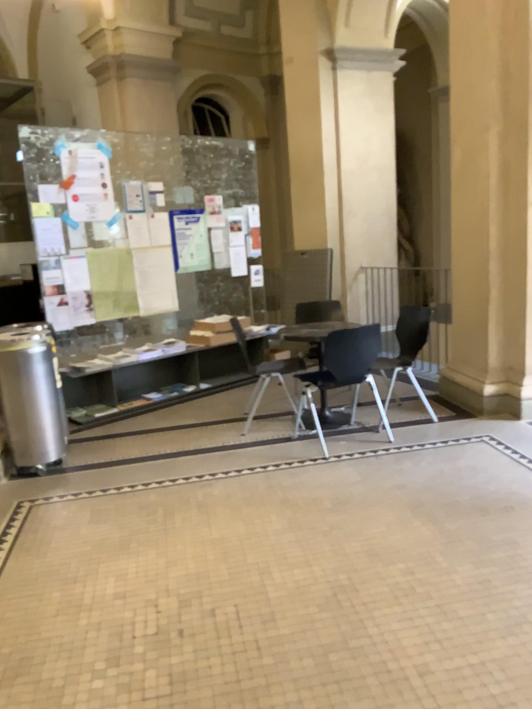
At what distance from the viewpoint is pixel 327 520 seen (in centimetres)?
288

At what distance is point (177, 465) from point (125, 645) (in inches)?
66.3

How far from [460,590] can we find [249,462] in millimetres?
1686

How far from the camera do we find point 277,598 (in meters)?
2.28

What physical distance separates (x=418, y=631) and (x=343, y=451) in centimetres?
177

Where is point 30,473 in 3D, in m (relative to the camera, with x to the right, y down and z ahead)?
(-1.53, 0.78, 3.73)

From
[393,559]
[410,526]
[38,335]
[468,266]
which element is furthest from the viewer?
[468,266]

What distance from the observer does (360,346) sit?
14.2ft

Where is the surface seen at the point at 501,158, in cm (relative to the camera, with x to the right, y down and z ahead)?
(162, -135, 400)

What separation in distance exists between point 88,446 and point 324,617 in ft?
8.30

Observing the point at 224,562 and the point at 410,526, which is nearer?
the point at 224,562

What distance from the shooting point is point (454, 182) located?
175 inches

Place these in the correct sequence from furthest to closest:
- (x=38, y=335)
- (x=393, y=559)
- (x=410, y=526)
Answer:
(x=38, y=335) > (x=410, y=526) > (x=393, y=559)

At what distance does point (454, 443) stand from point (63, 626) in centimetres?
259

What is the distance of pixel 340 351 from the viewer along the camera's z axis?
4305 mm

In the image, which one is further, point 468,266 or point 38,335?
point 468,266

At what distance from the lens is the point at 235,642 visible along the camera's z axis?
2051mm

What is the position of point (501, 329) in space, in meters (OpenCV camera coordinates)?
(1.71, -0.17, 4.21)

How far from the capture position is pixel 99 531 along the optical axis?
2.92m

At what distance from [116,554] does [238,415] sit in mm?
2151

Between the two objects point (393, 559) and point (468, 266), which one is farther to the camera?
point (468, 266)

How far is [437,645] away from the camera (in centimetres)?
197

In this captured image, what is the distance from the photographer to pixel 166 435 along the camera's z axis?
433 cm
